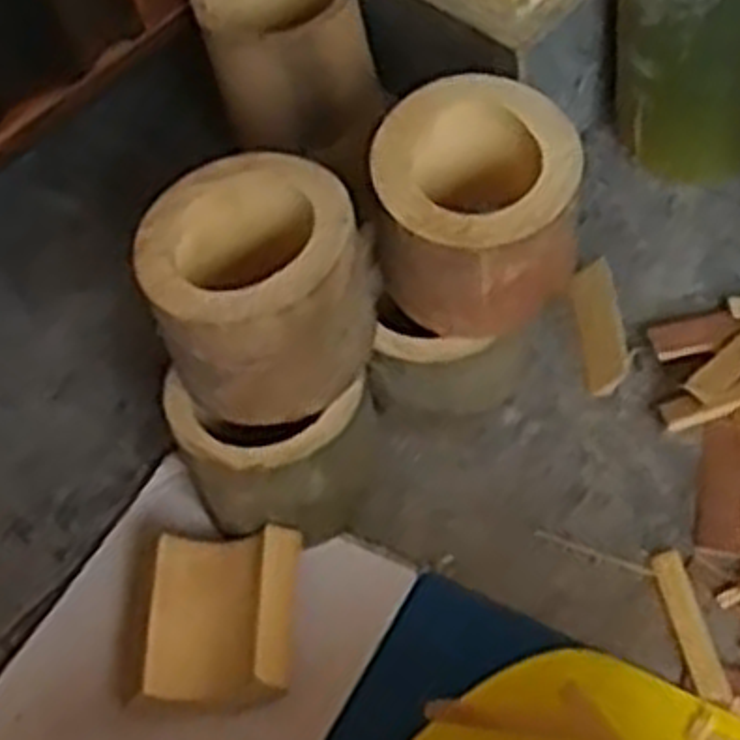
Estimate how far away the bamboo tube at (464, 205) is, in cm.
58.7
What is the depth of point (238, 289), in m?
0.525
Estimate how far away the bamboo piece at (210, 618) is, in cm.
56.6
